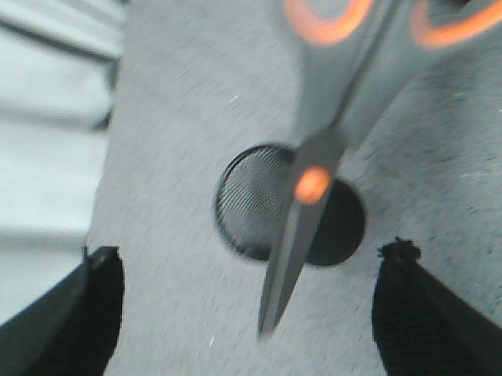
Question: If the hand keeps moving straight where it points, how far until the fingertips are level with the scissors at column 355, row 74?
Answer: ~2.7 in

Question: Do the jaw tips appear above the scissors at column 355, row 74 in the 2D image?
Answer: No

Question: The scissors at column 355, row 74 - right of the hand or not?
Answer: Yes

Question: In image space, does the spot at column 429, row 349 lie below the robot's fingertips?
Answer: Yes

